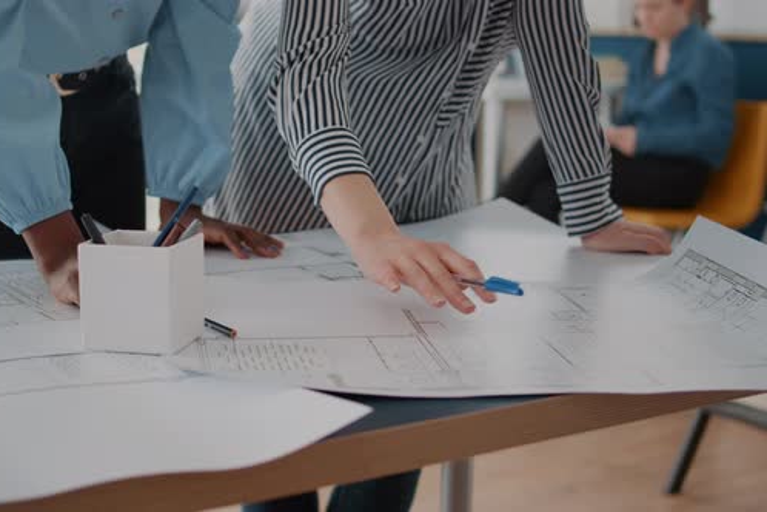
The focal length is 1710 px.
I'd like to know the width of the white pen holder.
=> Somewhere near 0.11 meters.
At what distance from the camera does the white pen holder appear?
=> Estimated at 1.56 meters.
